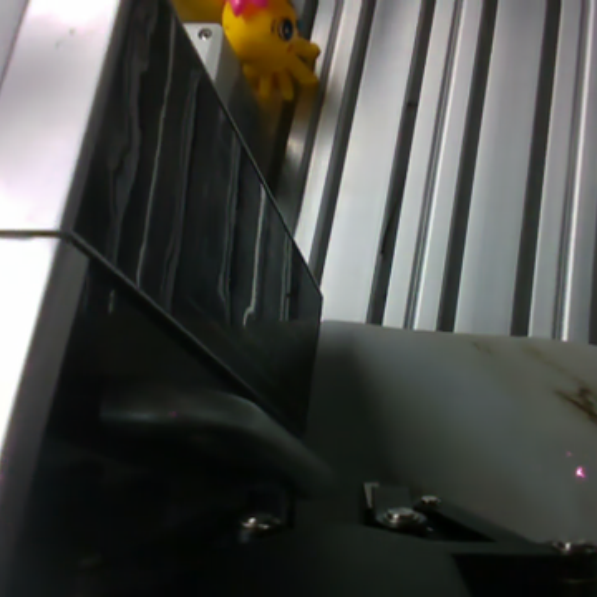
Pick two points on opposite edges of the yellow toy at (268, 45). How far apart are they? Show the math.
Physical size ≈ 4.0 cm
Endpoints: (240, 60), (297, 31)
Apparent size = sqrt((297 - 240)^2 + (60 - 31)^2) = 64 px
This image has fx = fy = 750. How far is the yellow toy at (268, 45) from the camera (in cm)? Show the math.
Depth = focal length * physical size / apparent size = 750 * 4.0 / 64 = 46.9 cm
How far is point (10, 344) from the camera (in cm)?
14.9
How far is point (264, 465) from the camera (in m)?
0.220
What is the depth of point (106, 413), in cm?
17.8
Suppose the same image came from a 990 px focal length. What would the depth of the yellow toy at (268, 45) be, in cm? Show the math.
Depth = focal length * physical size / apparent size = 990 * 4.0 / 64 = 61.9 cm
